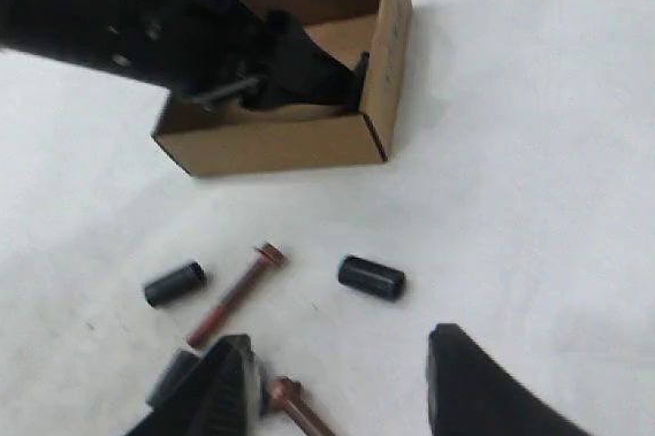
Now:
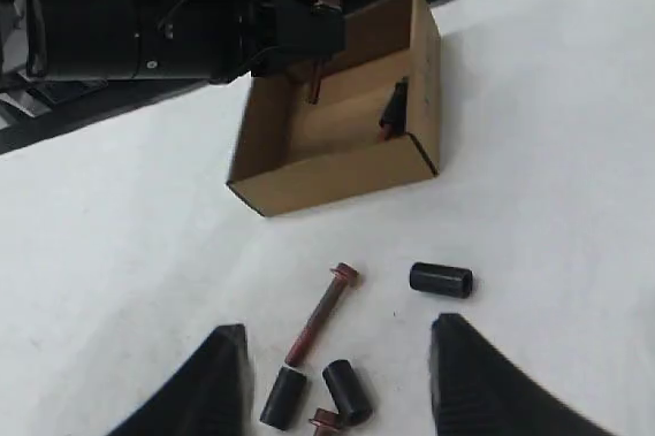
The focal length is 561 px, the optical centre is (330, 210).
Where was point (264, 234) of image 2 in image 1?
[187, 196]
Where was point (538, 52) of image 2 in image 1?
[512, 43]
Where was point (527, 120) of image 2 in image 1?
[490, 116]
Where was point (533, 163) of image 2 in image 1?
[488, 165]
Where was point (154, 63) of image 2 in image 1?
moved
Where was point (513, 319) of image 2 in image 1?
hidden
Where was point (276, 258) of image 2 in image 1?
[198, 225]
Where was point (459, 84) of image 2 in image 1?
[425, 64]
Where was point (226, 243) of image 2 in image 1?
[145, 199]
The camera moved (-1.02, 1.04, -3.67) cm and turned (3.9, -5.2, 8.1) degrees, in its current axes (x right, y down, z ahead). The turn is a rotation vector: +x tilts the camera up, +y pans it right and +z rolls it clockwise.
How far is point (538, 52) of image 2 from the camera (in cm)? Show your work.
Same point in image 1: (512, 43)
Lens distortion: small
With the camera's turn undone = (512, 43) rotated by (-3.9, 5.2, -8.1) degrees = (542, 51)
Shift in x = 542 - 538 = 4 px, too small to triangulate
Estimated depth ≈ 38.9 cm
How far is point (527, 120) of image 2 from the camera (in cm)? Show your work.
Same point in image 1: (490, 116)
Lens distortion: small
With the camera's turn undone = (490, 116) rotated by (-3.9, 5.2, -8.1) degrees = (532, 127)
Shift in y = 127 - 120 = 7 px, too small to triangulate
Estimated depth ≈ 36.3 cm
